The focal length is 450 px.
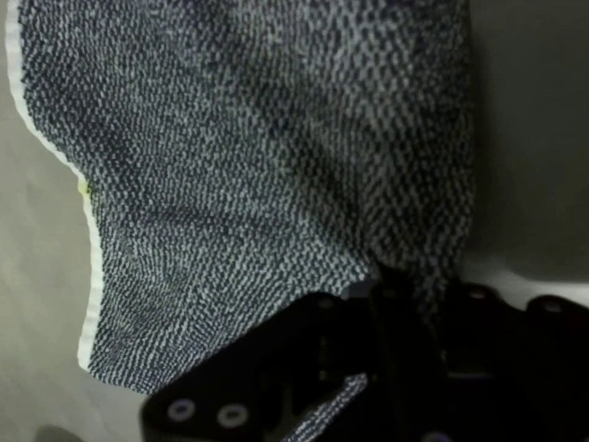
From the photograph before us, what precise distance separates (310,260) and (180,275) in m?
0.079

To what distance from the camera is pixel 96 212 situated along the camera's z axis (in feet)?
0.796

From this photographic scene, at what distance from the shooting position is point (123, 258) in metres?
0.249

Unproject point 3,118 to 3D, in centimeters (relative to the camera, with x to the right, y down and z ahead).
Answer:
(-19.3, -6.9, 31.7)

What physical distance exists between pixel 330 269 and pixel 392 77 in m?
0.078

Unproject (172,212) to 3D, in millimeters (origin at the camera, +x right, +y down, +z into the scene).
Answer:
(-60, -4, 228)

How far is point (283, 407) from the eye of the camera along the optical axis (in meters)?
0.102

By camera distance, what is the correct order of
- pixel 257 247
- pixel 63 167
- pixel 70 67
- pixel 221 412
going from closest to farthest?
pixel 221 412 < pixel 257 247 < pixel 70 67 < pixel 63 167

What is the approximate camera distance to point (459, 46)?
0.144 m

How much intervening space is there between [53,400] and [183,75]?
0.350 metres

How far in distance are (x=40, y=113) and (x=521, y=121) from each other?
8.30 inches

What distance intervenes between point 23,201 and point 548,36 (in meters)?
0.342

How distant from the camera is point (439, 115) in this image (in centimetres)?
14.5

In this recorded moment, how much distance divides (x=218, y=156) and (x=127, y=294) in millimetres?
103

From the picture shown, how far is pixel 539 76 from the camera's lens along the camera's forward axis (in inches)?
5.55

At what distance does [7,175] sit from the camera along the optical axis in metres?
0.338

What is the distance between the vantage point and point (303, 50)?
0.547ft

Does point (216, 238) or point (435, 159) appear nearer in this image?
point (435, 159)

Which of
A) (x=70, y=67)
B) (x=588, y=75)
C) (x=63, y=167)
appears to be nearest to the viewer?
(x=588, y=75)

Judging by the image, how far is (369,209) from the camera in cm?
15.6

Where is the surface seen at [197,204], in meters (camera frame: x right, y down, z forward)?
(-0.046, -0.008, 0.218)

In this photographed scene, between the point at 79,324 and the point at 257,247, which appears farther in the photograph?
the point at 79,324

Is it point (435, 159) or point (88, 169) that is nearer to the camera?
point (435, 159)
